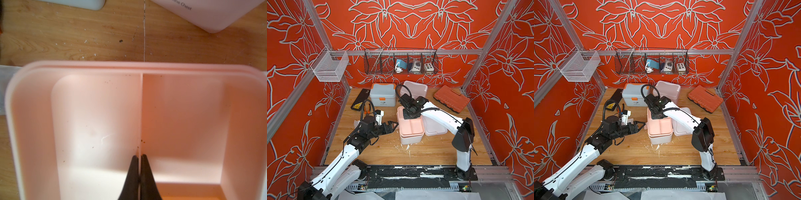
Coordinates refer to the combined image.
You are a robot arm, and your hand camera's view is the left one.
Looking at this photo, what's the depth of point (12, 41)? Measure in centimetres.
26.1
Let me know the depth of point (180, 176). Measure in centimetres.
12.0
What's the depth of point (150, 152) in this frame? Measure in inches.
4.7
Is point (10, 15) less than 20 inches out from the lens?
Yes.
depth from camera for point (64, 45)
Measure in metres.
0.251
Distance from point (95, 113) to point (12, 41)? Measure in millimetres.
305
